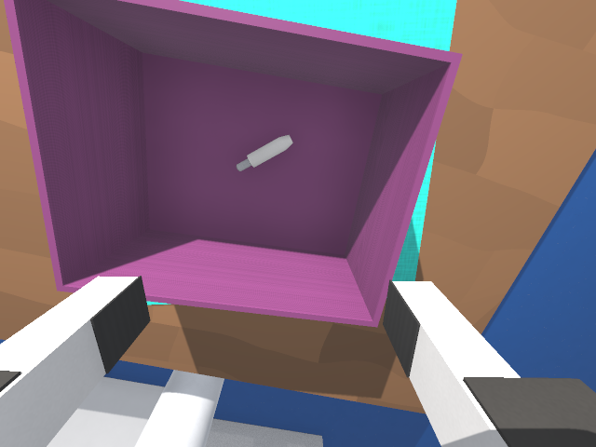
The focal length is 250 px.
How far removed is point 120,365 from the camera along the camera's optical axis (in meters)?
1.095

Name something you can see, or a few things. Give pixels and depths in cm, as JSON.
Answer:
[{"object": "bin", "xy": [182, 130], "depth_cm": 18.0}, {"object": "plug", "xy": [265, 153], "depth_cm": 17.7}]

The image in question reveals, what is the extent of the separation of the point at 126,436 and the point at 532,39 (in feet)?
4.700

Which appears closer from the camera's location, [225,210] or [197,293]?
[197,293]

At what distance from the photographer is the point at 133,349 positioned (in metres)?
0.249

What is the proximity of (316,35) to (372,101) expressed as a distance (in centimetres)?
9.4

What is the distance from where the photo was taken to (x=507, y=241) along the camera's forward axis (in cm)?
21.7

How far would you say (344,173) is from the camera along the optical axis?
7.55 inches

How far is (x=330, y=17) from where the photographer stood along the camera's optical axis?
0.162m

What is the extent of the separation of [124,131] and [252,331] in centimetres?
19.4

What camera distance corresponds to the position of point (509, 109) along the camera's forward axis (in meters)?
0.183

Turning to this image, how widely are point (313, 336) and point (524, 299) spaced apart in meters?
1.196

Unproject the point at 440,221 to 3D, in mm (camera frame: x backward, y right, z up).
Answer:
(-210, 117, 2)

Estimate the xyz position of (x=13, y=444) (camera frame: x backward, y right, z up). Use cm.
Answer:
(-4.9, -5.4, -4.2)

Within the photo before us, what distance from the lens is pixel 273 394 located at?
45.93 inches

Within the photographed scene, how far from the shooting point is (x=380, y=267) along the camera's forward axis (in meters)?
0.137

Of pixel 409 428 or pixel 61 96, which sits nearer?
pixel 61 96

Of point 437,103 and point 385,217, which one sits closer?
point 437,103
